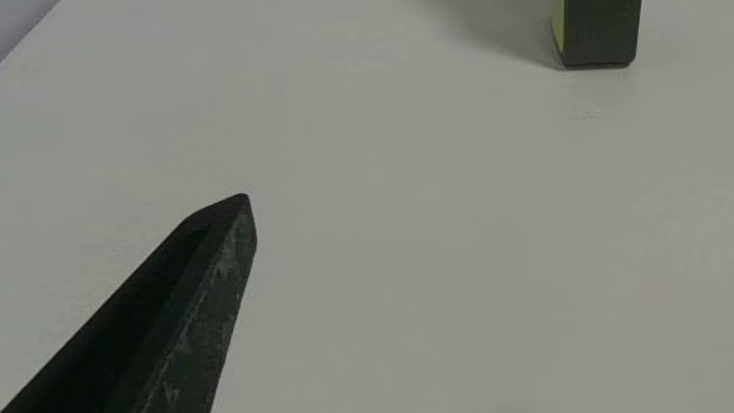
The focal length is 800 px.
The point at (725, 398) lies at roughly 9 in from the camera.
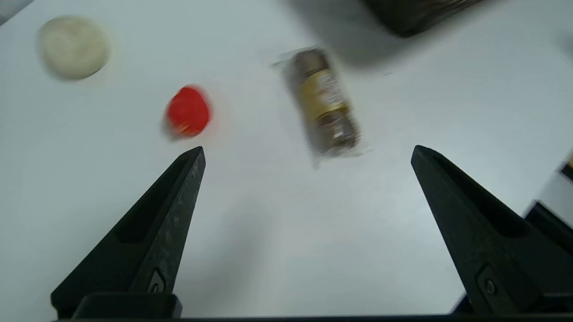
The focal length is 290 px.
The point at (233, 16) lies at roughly 14 in from the camera.
